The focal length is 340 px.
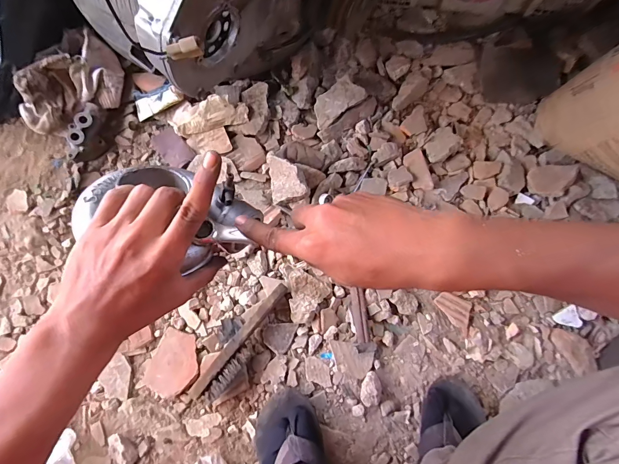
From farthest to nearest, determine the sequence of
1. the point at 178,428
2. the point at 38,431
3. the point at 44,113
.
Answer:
1. the point at 44,113
2. the point at 178,428
3. the point at 38,431

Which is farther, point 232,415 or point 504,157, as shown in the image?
point 504,157

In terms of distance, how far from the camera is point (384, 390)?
0.599 meters

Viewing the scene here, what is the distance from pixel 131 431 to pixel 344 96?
0.734 metres

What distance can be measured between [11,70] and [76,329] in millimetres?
662

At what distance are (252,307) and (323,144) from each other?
1.164ft

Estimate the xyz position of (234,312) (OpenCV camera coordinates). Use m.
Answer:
(-0.139, 0.149, 0.632)

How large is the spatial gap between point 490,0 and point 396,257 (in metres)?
0.670

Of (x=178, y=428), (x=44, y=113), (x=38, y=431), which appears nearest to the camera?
(x=38, y=431)

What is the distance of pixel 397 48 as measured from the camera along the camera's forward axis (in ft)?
2.418

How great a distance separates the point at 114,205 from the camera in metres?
0.253

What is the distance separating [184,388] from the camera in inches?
23.67

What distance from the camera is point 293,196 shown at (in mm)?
642

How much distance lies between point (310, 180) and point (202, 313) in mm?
328

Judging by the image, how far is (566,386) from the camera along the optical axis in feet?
1.113

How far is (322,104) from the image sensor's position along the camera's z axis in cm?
70.2

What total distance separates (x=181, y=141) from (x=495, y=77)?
668 mm

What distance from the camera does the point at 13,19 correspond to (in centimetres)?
61.1

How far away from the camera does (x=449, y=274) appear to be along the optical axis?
8.84 inches

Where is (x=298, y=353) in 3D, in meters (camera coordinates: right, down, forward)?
(-0.019, 0.220, 0.614)

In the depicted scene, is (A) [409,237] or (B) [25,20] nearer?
(A) [409,237]

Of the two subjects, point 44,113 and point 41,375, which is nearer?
point 41,375

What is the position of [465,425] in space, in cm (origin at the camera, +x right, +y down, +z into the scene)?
(24.8, 30.9, 54.1)
